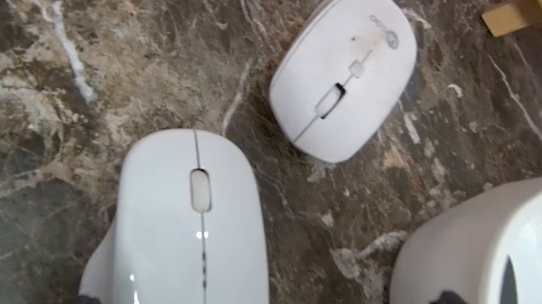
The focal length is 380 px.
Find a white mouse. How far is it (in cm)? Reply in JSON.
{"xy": [341, 77], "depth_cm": 18.3}
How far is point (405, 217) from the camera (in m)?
0.215
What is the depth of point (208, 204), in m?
0.142
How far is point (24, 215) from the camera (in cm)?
13.9
